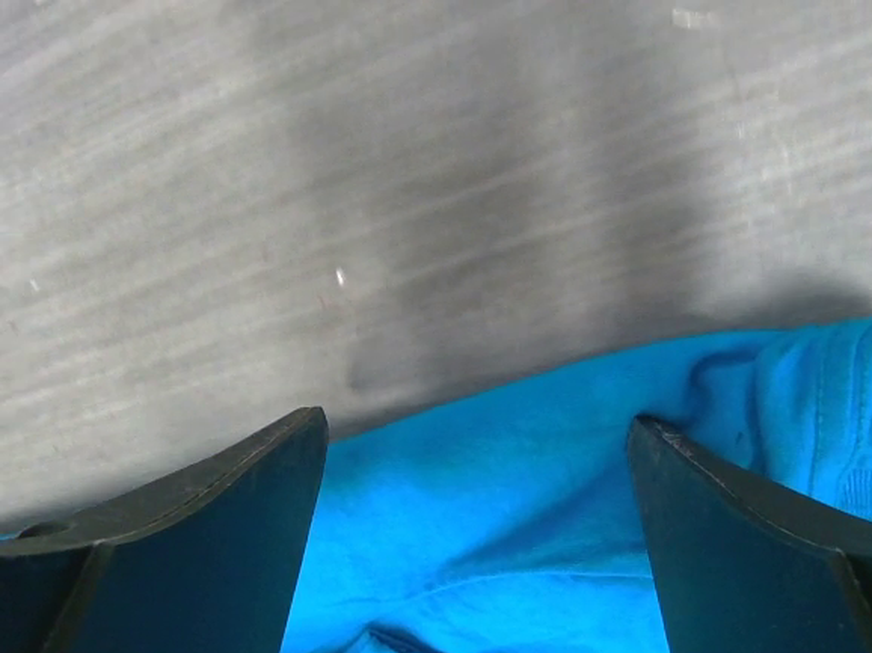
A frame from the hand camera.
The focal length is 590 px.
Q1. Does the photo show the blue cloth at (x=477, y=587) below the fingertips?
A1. yes

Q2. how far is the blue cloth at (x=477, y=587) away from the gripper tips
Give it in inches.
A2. 1.8 inches

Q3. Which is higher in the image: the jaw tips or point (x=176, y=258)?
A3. point (x=176, y=258)

